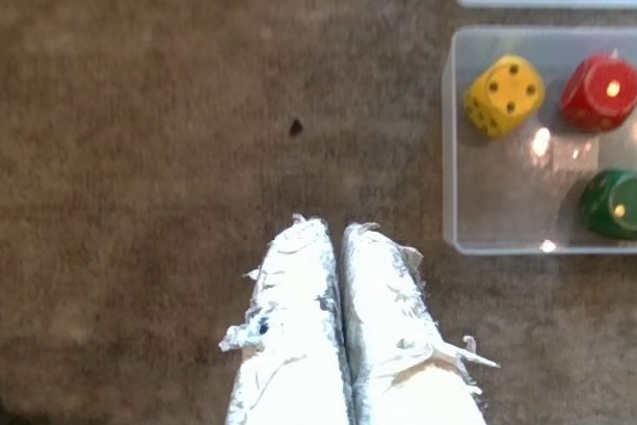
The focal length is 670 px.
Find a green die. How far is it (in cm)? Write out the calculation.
Pixel: (622, 200)
Edges: (610, 236), (632, 173)
Apparent size = sqrt((632 - 610)^2 + (236 - 173)^2) = 67 px
Real size: about 5.4 cm
Depth = focal length * real size / apparent size = 670 * 5.4 / 67 = 54.0 cm
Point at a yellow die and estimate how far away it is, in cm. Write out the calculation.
Pixel: (507, 93)
Edges: (483, 72), (524, 118)
Apparent size = sqrt((524 - 483)^2 + (118 - 72)^2) = 62 px
Real size: about 5.1 cm
Depth = focal length * real size / apparent size = 670 * 5.1 / 62 = 55.1 cm
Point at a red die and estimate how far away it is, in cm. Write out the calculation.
Pixel: (600, 96)
Edges: (572, 76), (630, 111)
Apparent size = sqrt((630 - 572)^2 + (111 - 76)^2) = 68 px
Real size: about 5.6 cm
Depth = focal length * real size / apparent size = 670 * 5.6 / 68 = 55.2 cm
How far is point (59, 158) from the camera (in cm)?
61.7
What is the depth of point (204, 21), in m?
0.61
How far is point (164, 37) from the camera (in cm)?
61.3
